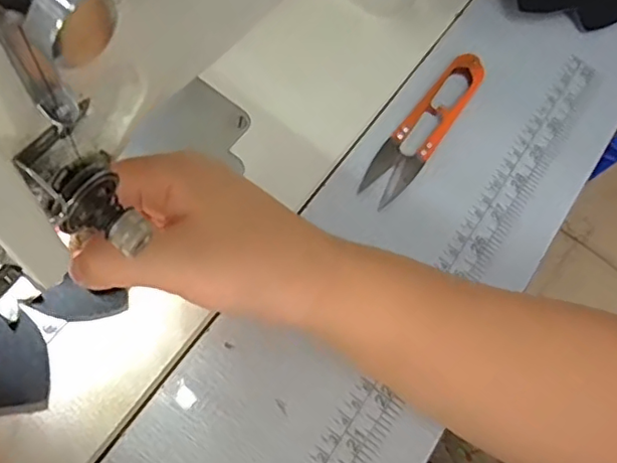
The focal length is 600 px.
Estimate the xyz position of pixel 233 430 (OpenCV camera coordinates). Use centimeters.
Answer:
(-3.6, 9.4, 28.4)

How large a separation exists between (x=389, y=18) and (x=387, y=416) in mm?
247

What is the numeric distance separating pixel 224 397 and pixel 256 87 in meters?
0.174

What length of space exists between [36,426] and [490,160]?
281mm

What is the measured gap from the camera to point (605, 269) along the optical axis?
122.8 cm

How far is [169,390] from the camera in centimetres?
28.5

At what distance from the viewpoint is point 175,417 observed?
28.1cm

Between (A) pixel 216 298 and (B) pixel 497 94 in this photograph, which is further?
(B) pixel 497 94

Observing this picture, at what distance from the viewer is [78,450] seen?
0.881 ft

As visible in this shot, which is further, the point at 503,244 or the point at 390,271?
the point at 503,244

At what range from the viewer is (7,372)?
0.272 metres

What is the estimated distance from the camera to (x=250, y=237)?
0.238m

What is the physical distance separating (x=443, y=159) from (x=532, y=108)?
76mm

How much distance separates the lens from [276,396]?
0.292 m

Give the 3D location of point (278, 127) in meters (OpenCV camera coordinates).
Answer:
(-0.017, -0.060, 0.344)

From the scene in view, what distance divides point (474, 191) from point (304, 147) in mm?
103

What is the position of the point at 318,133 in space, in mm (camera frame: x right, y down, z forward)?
(6, -58, 351)

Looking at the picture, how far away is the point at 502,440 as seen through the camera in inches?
10.77

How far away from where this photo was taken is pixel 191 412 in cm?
28.3

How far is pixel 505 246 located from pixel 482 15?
15.9 centimetres

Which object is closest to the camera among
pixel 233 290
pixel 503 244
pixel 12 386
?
pixel 233 290

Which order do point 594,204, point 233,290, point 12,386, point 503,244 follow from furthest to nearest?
1. point 594,204
2. point 503,244
3. point 12,386
4. point 233,290

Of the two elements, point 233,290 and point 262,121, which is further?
point 262,121
